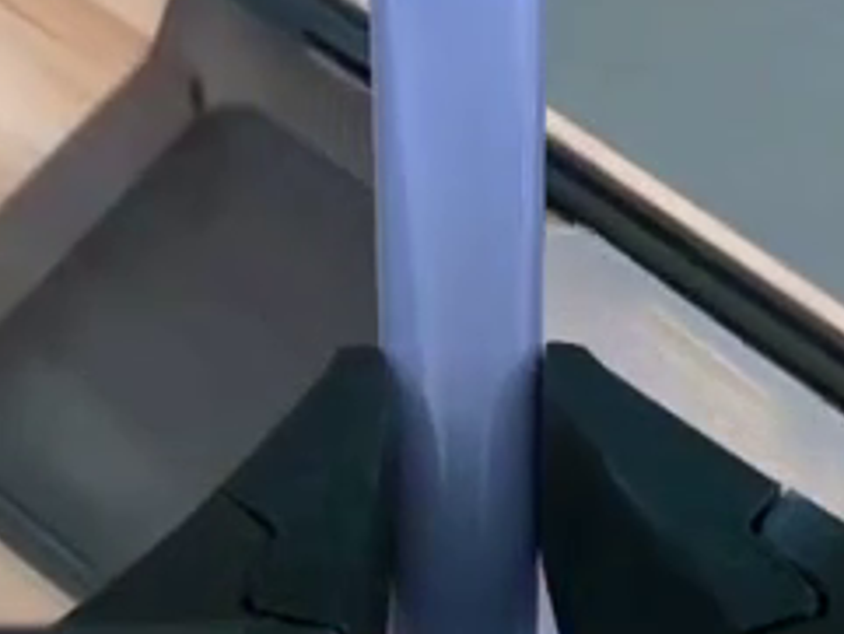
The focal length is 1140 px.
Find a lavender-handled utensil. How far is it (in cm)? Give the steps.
Location: (457, 225)
Endpoints: (379, 336), (541, 336)
Apparent size = 541 - 379 = 162 px
Real size ≈ 1.4 cm
Distance = focal length × real size / apparent size = 1140 × 1.4 / 162 = 9.9 cm
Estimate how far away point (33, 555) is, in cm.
38.1
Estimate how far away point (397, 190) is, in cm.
10.2
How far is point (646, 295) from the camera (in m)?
0.44
